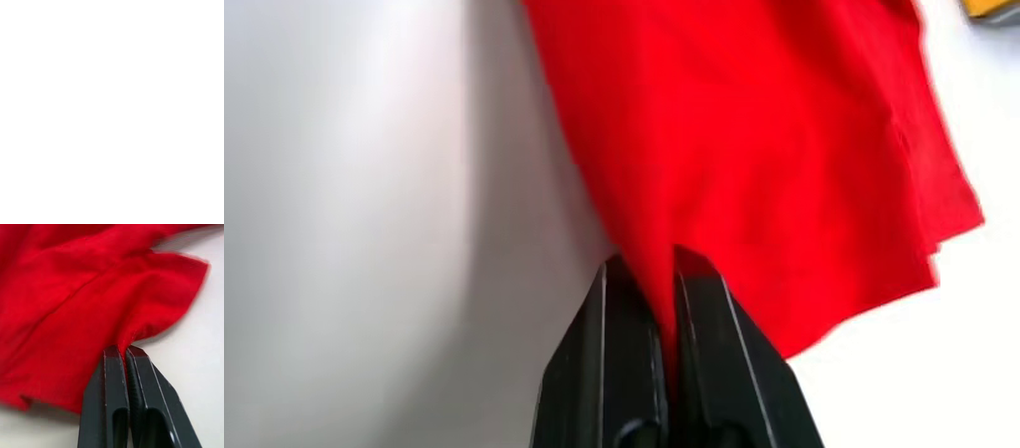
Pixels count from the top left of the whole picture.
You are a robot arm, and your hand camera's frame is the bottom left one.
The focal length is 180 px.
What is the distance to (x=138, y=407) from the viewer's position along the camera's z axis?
0.061 metres

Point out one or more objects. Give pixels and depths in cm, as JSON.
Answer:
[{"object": "t-shirt", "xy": [67, 303], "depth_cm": 11.4}]

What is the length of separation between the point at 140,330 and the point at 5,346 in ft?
0.262

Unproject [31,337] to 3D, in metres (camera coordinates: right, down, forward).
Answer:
(-0.049, 0.001, 0.109)

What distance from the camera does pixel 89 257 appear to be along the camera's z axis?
0.125 meters

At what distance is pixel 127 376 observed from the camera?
0.074 m

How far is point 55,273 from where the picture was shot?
12.7 centimetres

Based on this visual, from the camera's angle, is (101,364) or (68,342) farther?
(68,342)

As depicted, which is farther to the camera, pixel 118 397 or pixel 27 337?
pixel 27 337

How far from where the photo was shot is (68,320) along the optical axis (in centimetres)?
11.0

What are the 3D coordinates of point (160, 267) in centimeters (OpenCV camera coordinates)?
(3.1, -4.4, 12.0)

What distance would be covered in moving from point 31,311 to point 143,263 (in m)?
0.079

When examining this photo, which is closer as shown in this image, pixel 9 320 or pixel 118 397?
pixel 118 397

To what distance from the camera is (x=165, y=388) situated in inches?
2.53

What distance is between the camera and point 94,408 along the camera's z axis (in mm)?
59

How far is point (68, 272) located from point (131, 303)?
0.173 feet

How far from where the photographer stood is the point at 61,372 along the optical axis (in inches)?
3.78

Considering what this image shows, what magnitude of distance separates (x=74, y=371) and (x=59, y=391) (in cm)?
1.3
